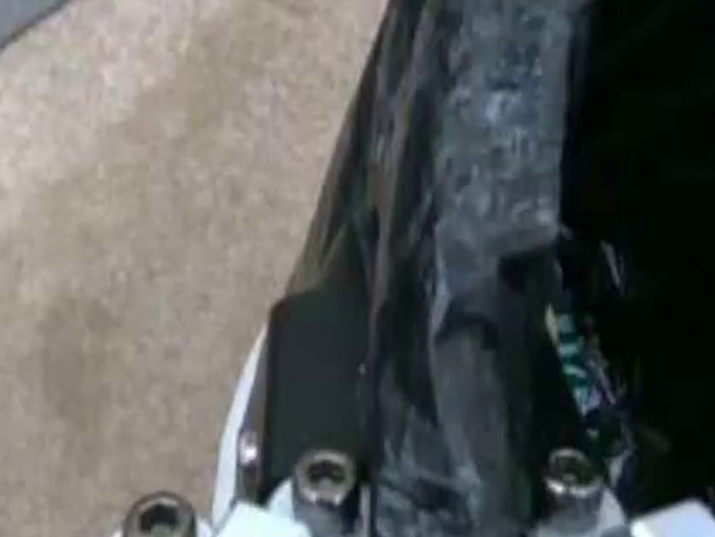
### More than 80 centimetres between the camera and the spot at pixel 72,429?
No.

### Is the spot at pixel 350,45 more in the foreground than the spot at pixel 138,428?
No.

### How far into the scene is the spot at pixel 203,266, counting from the camera? Report lengths in centimeters.
46.9 centimetres.

### Quick one: depth of the spot at pixel 33,237? Report lengths in centimeters.
45.7 centimetres.

### how far is it the spot at pixel 350,45 to the spot at pixel 203,266
Report lengths in centimeters.
17.7 centimetres.

### Checking: how far is the spot at pixel 227,189 from my camera right now? Report lengths in centimeters.
49.8 centimetres.

